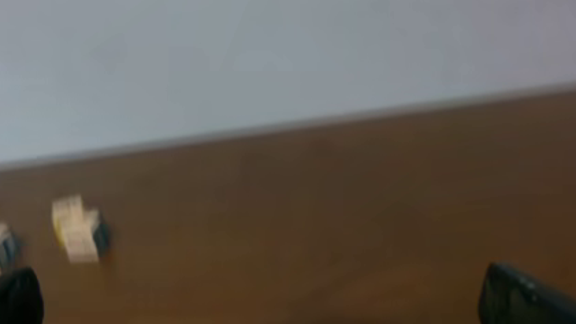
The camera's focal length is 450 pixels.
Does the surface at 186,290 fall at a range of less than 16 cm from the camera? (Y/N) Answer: N
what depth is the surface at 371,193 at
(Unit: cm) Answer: The surface at 371,193 is at a depth of 46.9 cm.
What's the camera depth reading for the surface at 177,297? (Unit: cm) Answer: From the lens, the surface at 177,297 is about 36.2 cm away.
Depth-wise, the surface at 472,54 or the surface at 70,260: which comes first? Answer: Between the surface at 70,260 and the surface at 472,54, the nearer to the camera turns out to be the surface at 70,260.
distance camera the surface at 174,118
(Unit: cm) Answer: The distance between the lens and the surface at 174,118 is 61.7 cm.
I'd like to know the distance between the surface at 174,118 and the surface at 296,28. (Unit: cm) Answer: Going straight from the surface at 174,118 to the surface at 296,28 covers 21.0 cm.
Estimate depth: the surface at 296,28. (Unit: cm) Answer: From where the picture was taken, the surface at 296,28 is about 57.5 cm away.
